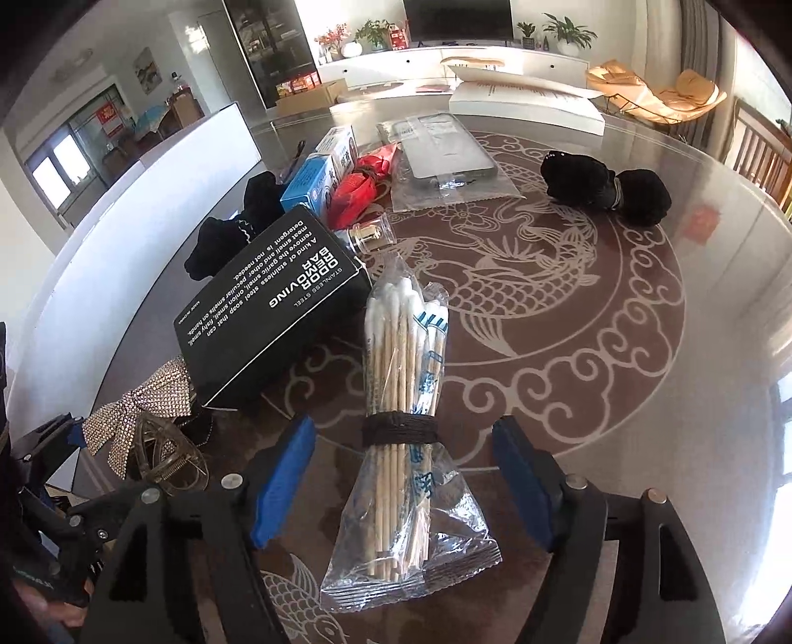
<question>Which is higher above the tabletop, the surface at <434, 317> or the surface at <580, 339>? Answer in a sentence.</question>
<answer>It's the surface at <434, 317>.</answer>
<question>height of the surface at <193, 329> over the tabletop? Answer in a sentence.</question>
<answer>Its height is 4.3 centimetres.</answer>
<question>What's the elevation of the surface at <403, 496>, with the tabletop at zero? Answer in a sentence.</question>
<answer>It's 3.3 centimetres up.</answer>
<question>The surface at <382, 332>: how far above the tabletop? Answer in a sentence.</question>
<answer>It's 3.3 centimetres up.</answer>
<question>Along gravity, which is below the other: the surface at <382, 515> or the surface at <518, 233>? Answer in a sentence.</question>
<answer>It's the surface at <518, 233>.</answer>
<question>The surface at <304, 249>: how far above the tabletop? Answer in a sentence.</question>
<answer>Its height is 5.0 centimetres.</answer>
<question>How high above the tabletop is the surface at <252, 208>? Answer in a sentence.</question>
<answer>It's 3.5 centimetres up.</answer>
